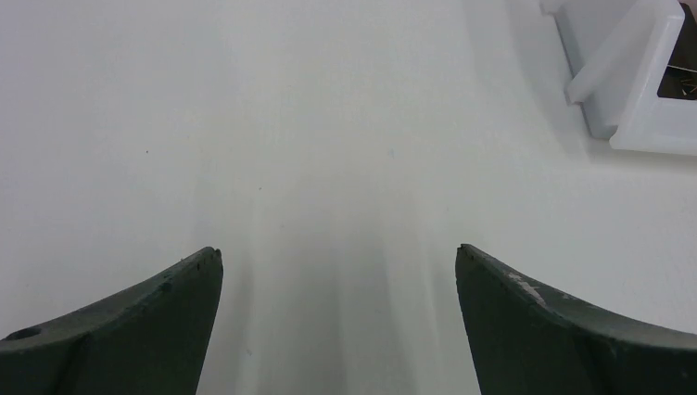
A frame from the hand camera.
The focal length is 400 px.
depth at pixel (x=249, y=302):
19 centimeters.
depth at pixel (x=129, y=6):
27 centimeters.
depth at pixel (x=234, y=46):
26 centimeters.
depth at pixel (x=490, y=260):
12 centimeters.
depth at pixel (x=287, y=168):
22 centimeters.
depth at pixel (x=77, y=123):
22 centimeters.
